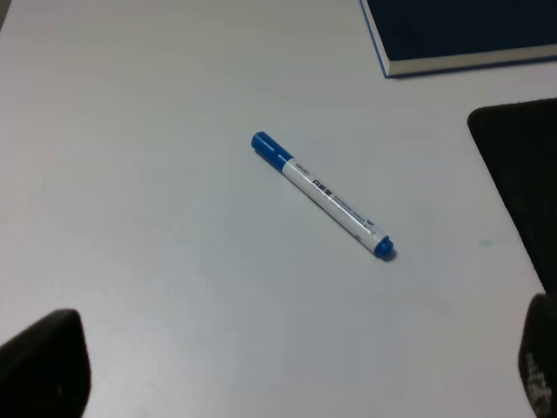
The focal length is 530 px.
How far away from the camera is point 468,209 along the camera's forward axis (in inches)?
15.65

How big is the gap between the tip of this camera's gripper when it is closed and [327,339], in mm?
225

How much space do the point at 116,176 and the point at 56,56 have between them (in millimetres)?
148

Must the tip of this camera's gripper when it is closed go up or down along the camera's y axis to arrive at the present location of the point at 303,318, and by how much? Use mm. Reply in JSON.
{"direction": "down", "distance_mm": 40}

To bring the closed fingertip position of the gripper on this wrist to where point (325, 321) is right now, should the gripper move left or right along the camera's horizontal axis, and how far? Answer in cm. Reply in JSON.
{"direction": "right", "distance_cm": 2.4}

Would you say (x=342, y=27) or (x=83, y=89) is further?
(x=342, y=27)

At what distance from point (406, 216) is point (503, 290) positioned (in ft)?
0.270

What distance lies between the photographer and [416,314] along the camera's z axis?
1.155 feet

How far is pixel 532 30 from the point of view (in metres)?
0.487

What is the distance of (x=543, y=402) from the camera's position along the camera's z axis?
11.2 centimetres

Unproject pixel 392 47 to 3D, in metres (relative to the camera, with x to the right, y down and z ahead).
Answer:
(0.096, -0.145, 0.468)

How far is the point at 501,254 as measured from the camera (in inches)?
14.88

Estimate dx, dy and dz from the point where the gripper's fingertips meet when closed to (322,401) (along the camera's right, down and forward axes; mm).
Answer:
(20, 84, 197)

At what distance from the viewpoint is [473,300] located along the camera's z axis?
1.178 ft

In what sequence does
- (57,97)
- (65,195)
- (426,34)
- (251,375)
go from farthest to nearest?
(426,34) > (57,97) > (65,195) > (251,375)

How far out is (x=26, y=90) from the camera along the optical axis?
0.449 meters

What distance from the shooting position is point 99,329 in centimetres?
34.1

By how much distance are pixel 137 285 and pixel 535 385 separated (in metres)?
0.288

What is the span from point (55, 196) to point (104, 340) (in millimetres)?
123

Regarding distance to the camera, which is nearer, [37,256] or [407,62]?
[37,256]

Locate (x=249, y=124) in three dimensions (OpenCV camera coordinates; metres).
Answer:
(-0.028, -0.073, 0.436)

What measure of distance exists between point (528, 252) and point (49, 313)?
332mm

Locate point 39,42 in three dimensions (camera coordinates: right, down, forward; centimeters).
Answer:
(-22.0, -15.3, 48.0)

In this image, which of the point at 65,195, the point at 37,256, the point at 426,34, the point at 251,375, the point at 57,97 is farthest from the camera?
the point at 426,34

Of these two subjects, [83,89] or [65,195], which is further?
[83,89]

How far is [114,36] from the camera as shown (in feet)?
1.596

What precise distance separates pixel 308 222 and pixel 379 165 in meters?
0.078
